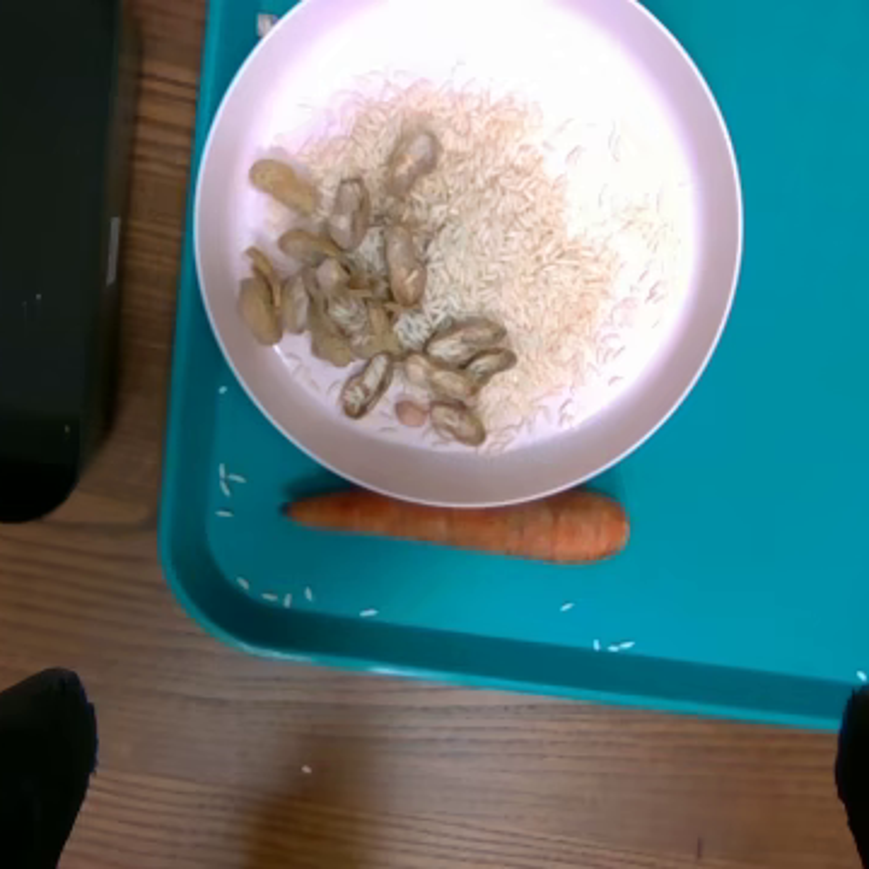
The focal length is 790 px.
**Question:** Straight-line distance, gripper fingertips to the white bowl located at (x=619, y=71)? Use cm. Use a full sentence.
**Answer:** The gap from the gripper tips to the white bowl is around 24.0cm.

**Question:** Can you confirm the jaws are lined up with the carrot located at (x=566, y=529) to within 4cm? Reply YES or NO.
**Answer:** NO

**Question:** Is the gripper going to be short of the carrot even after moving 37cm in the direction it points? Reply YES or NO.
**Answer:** NO

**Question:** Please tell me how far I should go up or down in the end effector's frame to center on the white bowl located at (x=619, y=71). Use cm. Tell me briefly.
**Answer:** Move 6.7cm up.

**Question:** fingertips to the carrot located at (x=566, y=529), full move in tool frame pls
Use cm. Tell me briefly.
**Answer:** It's 3.6cm right, 8.6cm down and 17.4cm forward.

